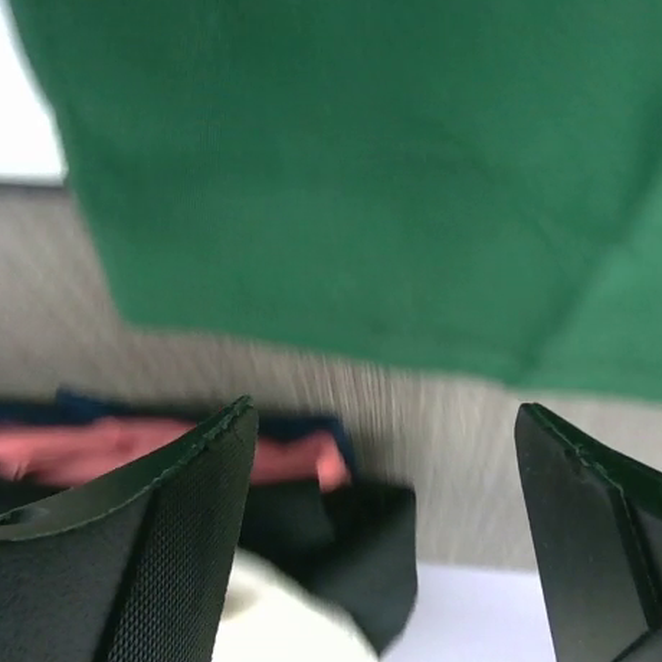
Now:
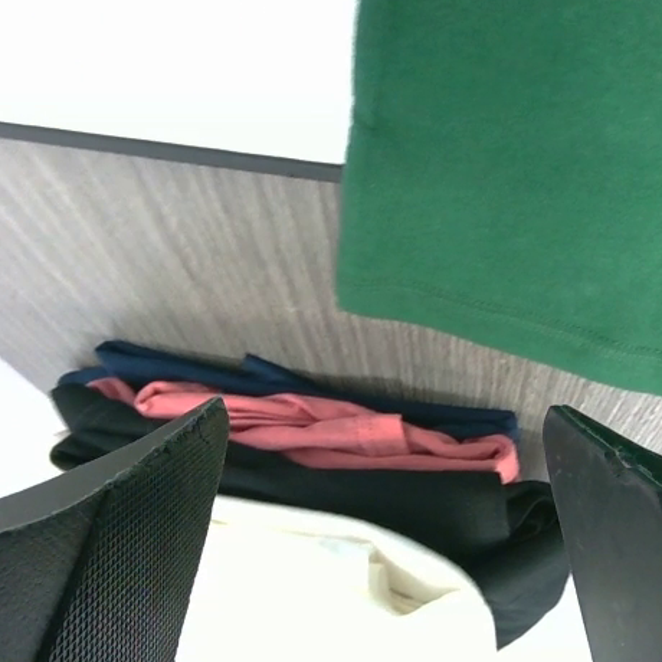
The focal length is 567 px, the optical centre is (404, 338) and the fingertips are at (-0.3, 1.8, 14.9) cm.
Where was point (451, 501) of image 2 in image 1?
[276, 507]
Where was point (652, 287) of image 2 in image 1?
[401, 273]
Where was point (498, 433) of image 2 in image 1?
[319, 437]
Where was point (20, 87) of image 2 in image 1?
out of view
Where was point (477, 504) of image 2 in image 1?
[297, 508]
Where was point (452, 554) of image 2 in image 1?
[276, 559]
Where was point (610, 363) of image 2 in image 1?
[398, 351]
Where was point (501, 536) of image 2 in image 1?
[327, 537]
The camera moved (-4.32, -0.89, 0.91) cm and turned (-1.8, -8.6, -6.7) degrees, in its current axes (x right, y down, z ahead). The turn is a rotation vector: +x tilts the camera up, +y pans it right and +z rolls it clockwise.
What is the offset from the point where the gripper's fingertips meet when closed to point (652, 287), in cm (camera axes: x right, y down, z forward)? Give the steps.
In image 1: (401, 273)
Lens distortion: small
With the camera's turn undone = (401, 273) rotated by (1.8, 8.6, 6.7) degrees = (495, 259)
Disparity in x = 495 − 652 = -157 px
Pixels from centre = 495 − 404 = 91 px
Depth = (focal length × move right − pixels from centre × move ahead) ÷ disparity = (567 × (-4.32) − 91 × 0.91) ÷ (-157) = (-2449.44 − 82.81) ÷ (-157) = -2532.25 ÷ (-157) = 16.1 cm
Right of the camera = (x − centre x) × depth ÷ focal length = (652 − 404) × 16.1 ÷ 567 = 7.0 cm
Down from the camera = (y − centre y) × depth ÷ focal length = (287 − 338) × 16.1 ÷ 567 = -1.4 cm
Offset = (right, down, depth) − fingertips = (7.0, -1.4, 16.1) − (-0.3, 1.8, 14.9) = (7.3, -3.2, 1.2) cm
Would the fingertips close on that exact spot? no
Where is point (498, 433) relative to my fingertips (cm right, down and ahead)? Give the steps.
In image 1: (319, 437)
Lens distortion: small
With the camera's turn undone = (319, 437) rotated by (1.8, 8.6, 6.7) degrees = (395, 412)
Disparity in x = 395 − 498 = -103 px
Pixels from centre = 395 − 404 = -9 px
Depth = (focal length × move right − pixels from centre × move ahead) ÷ disparity = (567 × (-4.32) − (-9) × 0.91) ÷ (-103) = (-2449.44 − (-8.19)) ÷ (-103) = -2441.25 ÷ (-103) = 23.7 cm
Right of the camera = (x − centre x) × depth ÷ focal length = (498 − 404) × 23.7 ÷ 567 = 3.9 cm
Down from the camera = (y − centre y) × depth ÷ focal length = (433 − 338) × 23.7 ÷ 567 = 4.0 cm
Offset = (right, down, depth) − fingertips = (3.9, 4.0, 23.7) − (-0.3, 1.8, 14.9) = (4.2, 2.2, 8.8) cm
Would the fingertips close on that exact spot? no
